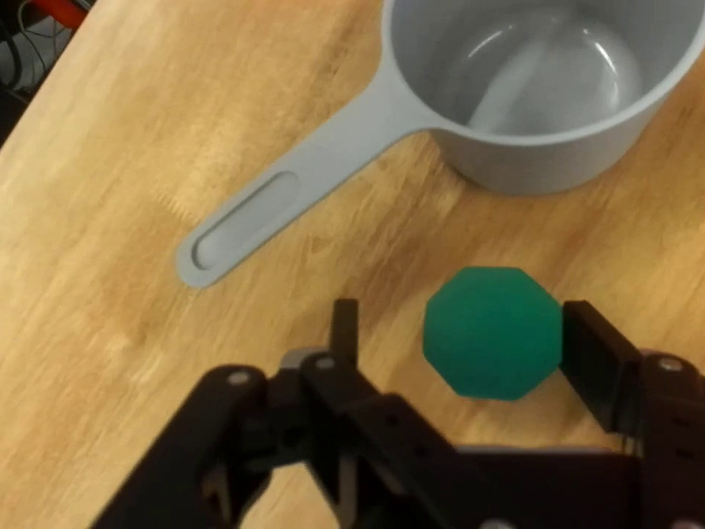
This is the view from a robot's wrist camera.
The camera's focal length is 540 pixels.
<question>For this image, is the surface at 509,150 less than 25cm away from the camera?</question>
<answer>yes</answer>
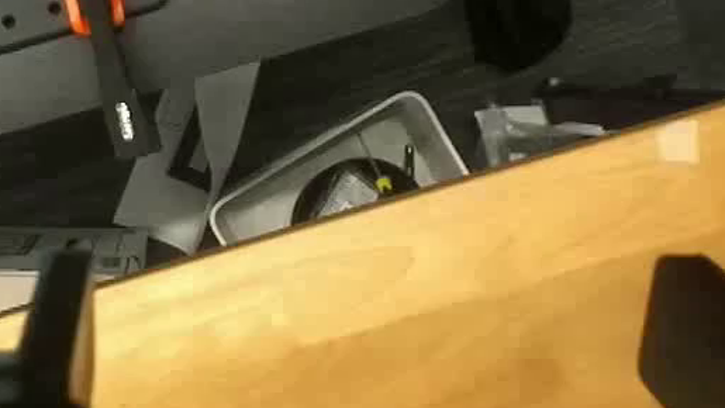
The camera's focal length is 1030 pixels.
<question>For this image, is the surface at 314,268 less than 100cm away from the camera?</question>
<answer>yes</answer>
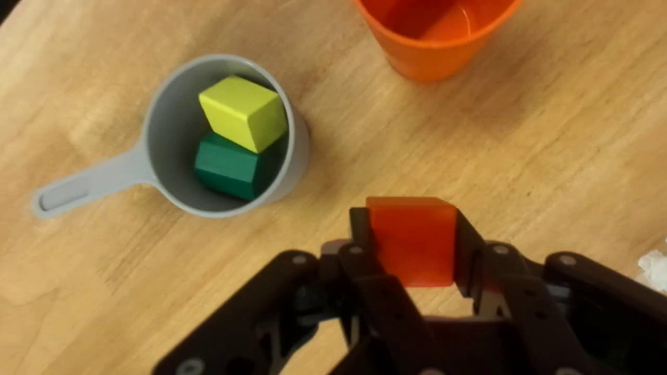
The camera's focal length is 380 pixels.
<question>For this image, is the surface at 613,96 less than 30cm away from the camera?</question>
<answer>yes</answer>
